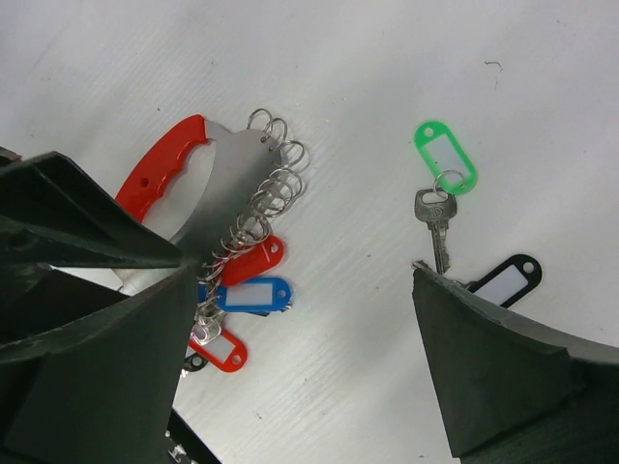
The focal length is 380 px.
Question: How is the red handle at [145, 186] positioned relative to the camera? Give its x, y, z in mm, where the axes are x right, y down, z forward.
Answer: -113, -32, 259

